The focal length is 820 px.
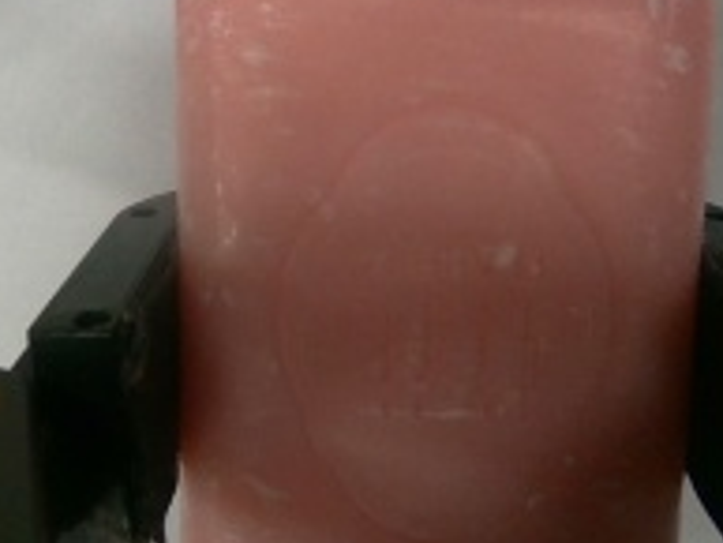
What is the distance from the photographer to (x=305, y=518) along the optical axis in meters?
0.07

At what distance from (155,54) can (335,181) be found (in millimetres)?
66

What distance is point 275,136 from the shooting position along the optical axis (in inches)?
2.59

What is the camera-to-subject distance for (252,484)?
7.3 centimetres

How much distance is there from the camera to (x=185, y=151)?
6.9cm

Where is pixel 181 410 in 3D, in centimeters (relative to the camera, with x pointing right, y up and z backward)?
(-1.7, -1.3, -7.7)

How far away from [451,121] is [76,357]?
0.04m

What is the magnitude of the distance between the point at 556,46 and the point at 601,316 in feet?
0.07

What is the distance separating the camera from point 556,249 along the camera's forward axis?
2.67 inches

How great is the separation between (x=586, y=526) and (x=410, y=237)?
31 mm

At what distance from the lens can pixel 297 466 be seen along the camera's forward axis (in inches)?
2.85

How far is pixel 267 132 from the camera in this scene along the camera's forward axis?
6.6 centimetres

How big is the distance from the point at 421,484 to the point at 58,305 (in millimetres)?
35

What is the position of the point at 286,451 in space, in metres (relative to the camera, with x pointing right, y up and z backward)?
(-0.007, -0.016, -0.072)

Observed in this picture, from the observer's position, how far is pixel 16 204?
0.413 feet

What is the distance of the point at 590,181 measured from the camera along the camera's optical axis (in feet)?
0.22

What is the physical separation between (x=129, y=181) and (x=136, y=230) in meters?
0.04

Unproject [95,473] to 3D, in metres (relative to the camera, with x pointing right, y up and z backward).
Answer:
(-0.022, -0.017, -0.068)
